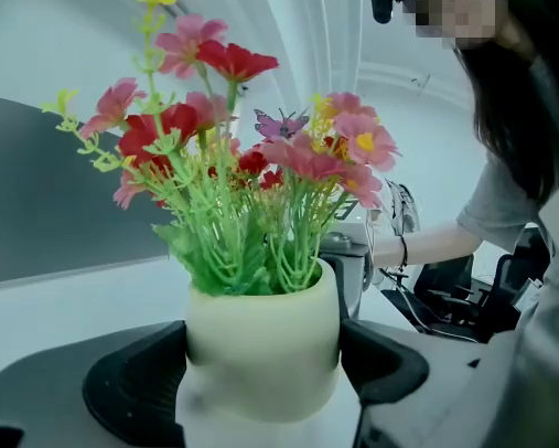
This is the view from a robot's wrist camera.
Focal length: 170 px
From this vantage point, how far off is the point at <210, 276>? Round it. 3 inches
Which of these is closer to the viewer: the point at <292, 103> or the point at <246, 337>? the point at <246, 337>
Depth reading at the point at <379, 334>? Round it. 3 inches
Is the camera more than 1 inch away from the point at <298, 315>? yes
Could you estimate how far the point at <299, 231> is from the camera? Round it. 4 inches
